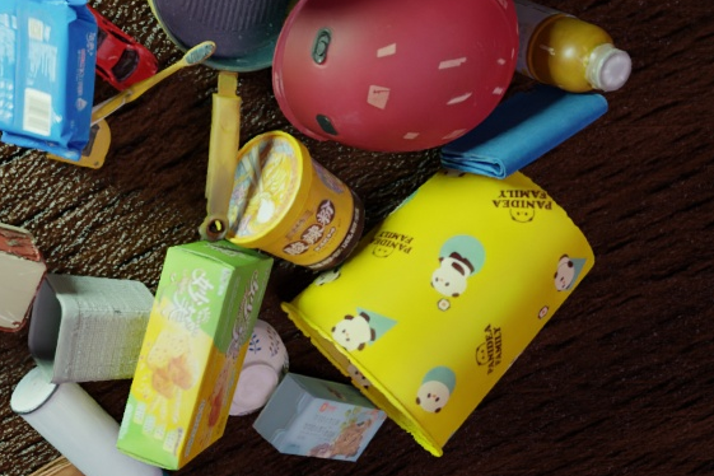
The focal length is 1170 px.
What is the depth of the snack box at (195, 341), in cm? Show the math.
Edge pixels: (224, 241), (160, 467)
True span parallel to the image plane ≈ 23.4 cm
Apparent span = √((224 - 160)² + (467 - 241)²) = 235 px
Distance from the camera = focal length · true span / apparent span = 1170 · 23.4 / 235 = 116.5 cm
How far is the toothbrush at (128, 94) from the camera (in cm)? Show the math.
Edge pixels: (59, 158), (206, 41)
True span parallel to the image plane ≈ 17.1 cm
Apparent span = √((206 - 59)² + (158 - 41)²) = 188 px
Distance from the camera = focal length · true span / apparent span = 1170 · 17.1 / 188 = 106.4 cm
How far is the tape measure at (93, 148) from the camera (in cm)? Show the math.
Edge pixels: (50, 159), (106, 120)
True span parallel to the image plane ≈ 6.4 cm
Apparent span = √((106 - 50)² + (159 - 120)²) = 68 px
Distance from the camera = focal length · true span / apparent span = 1170 · 6.4 / 68 = 110.1 cm
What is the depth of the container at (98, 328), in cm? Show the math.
Edge pixels: (28, 329), (145, 328)
True span parallel to the image plane ≈ 11.8 cm
Apparent span = √((145 - 28)² + (329 - 328)²) = 117 px
Distance from the camera = focal length · true span / apparent span = 1170 · 11.8 / 117 = 118.0 cm
